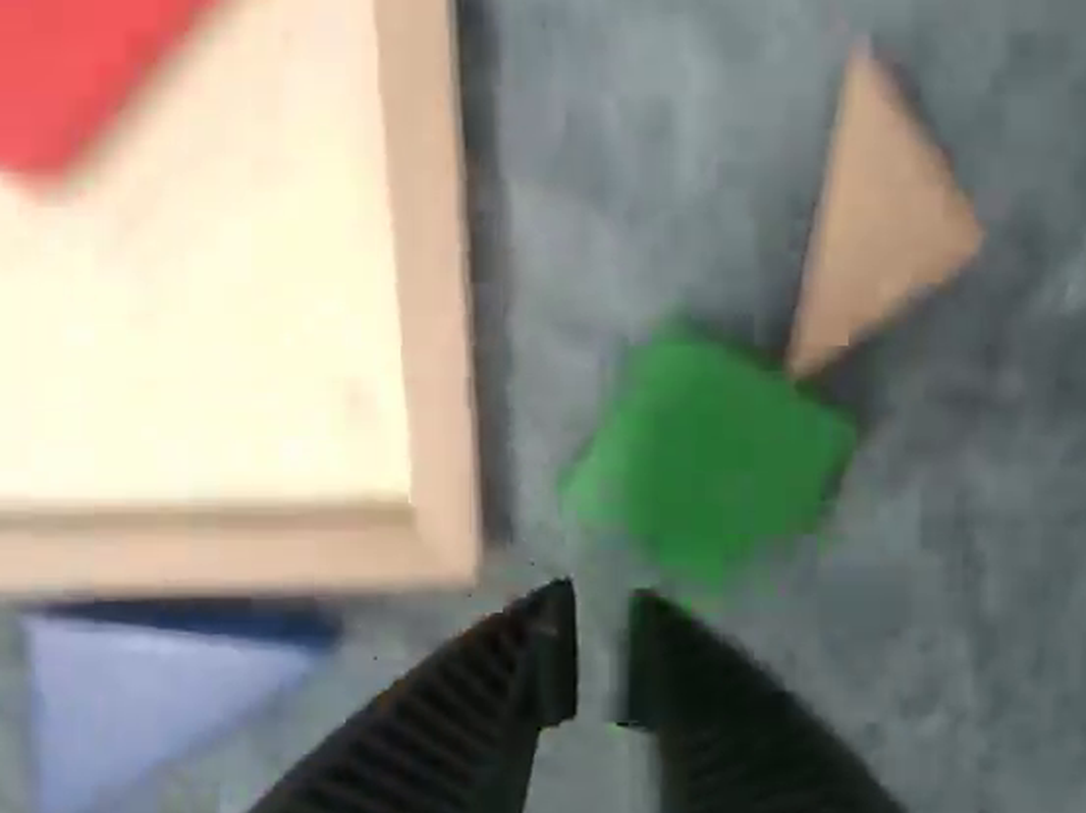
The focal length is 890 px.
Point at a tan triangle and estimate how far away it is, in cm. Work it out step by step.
Location: (882, 218)
Edges: (817, 205), (981, 239)
Span in pixels = sqrt((981 - 817)**2 + (239 - 205)**2) = 167 px
True span ~ 2.6 cm
Depth = focal length * true span / span in pixels = 890 * 2.6 / 167 = 13.9 cm
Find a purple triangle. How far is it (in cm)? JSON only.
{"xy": [138, 688], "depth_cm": 14.6}
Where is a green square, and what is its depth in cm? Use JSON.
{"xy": [707, 458], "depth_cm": 13.7}
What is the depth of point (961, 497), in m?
0.148
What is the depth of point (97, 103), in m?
0.127
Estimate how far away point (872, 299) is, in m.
0.132
